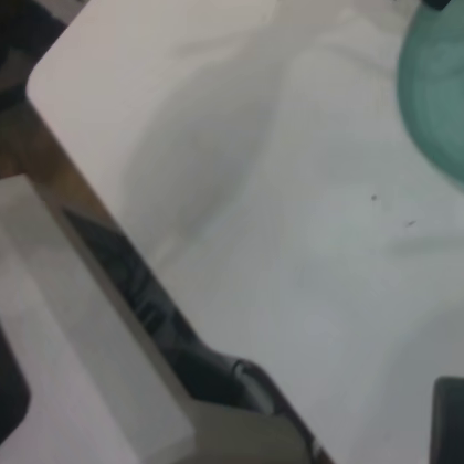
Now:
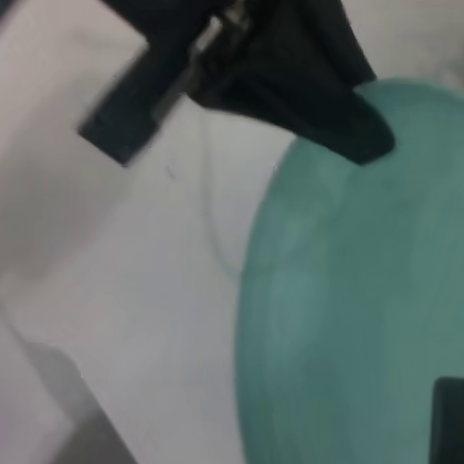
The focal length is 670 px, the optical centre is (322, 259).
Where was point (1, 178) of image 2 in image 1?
[186, 198]
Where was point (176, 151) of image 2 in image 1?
[379, 180]
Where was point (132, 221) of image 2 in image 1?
[330, 240]
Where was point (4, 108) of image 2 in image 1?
[191, 137]
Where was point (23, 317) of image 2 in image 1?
[208, 324]
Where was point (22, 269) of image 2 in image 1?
[207, 280]
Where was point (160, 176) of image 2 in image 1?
[362, 201]
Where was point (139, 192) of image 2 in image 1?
[339, 215]
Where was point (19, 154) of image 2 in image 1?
[206, 177]
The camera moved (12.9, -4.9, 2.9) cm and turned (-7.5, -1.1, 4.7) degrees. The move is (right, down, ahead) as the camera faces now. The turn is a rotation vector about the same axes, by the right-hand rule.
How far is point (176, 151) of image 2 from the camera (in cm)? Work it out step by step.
Match in image 1: (379, 180)
Lens distortion: small
With the camera's turn undone = (379, 180) rotated by (7.5, 1.1, -4.7) degrees = (383, 84)
Disparity in x = 383 - 176 = 207 px
Pixels from centre = 383 - 322 = 61 px
Depth = (focal length * move right - pixels from centre * move ahead) / disparity = (670 * 12.9 - 61 * 2.9) / 207 = (8643 - 176.9) / 207 = 8466.1 / 207 = 40.9 cm
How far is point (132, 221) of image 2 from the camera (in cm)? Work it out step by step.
Match in image 1: (330, 240)
Lens distortion: small
With the camera's turn undone = (330, 240) rotated by (7.5, 1.1, -4.7) degrees = (338, 150)
Disparity in x = 338 - 132 = 206 px
Pixels from centre = 338 - 322 = 16 px
Depth = (focal length * move right - pixels from centre * move ahead) / disparity = (670 * 12.9 - 16 * 2.9) / 206 = (8643 - 46.4) / 206 = 8596.6 / 206 = 41.7 cm
